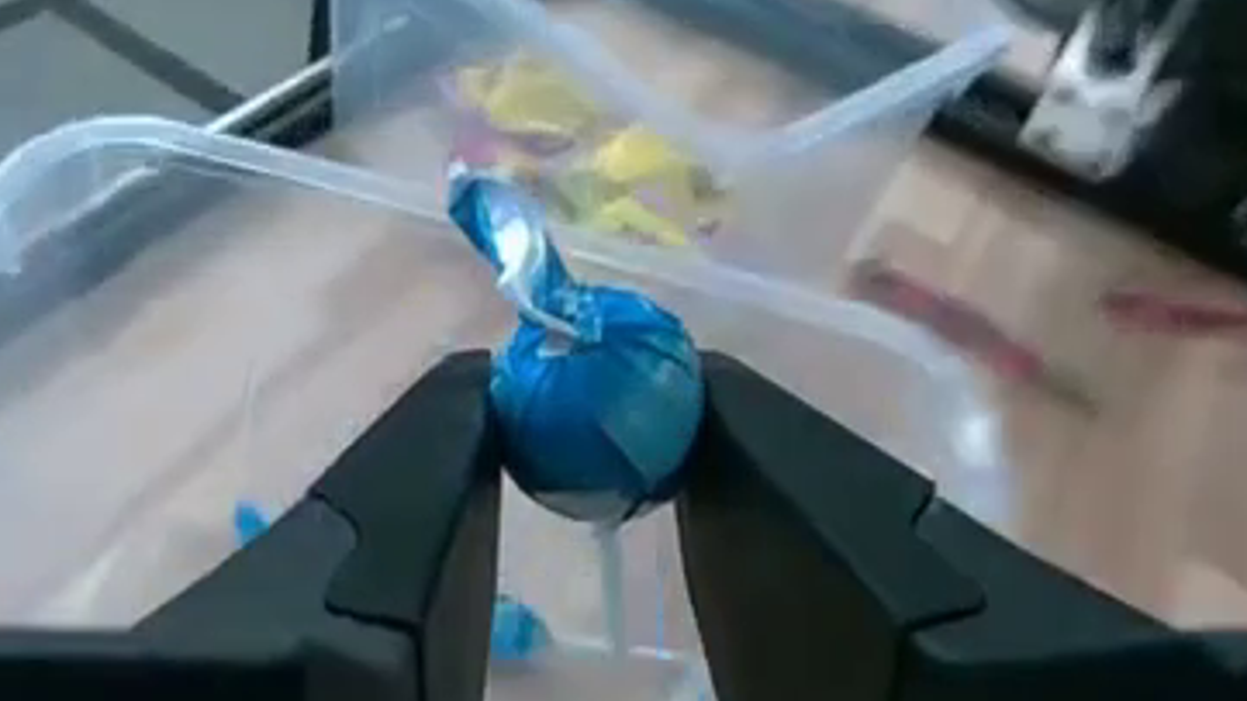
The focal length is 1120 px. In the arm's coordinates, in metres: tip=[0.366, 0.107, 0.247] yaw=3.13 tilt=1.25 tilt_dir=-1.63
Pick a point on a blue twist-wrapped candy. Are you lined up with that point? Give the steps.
Blue twist-wrapped candy: pixel (592, 405)
Going straight down, the gripper lands at: (602, 408)
Error right in the image ~ -0.004 m
Error up in the image ~ -0.012 m
Image right, in the arm's axes = (cos(yaw), sin(yaw)) = (cos(3.13), sin(3.13)) = (-1.000, 0.012)
Image up, in the arm's axes = (-sin(yaw), cos(yaw)) = (-0.012, -1.000)
Move = error right * image right + error up * image up = -0.004 * (-1.000, 0.012) + (-0.012) * (-0.012, -1.000) = (0.004, 0.012) m
Goal = tip + move = (0.366, 0.107) + (0.004, 0.012) = (0.370, 0.119) m
Length of the move = sqrt(0.004**2 + 0.012**2) = 0.013 m
Lined up (within 0.02 m)? 0.013 < 0.02, so yes
